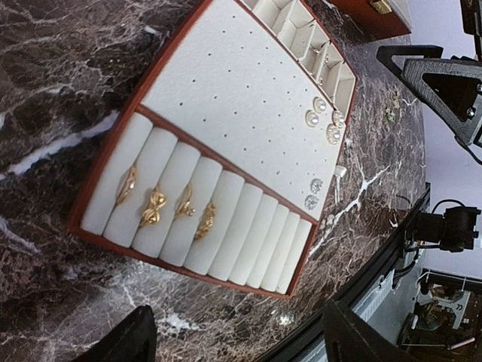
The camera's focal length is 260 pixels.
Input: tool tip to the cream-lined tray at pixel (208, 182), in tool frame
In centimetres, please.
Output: Left: 1.6 cm, then up: 3.4 cm, then forward: 5.4 cm
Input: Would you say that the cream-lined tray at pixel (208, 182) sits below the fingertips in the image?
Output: No
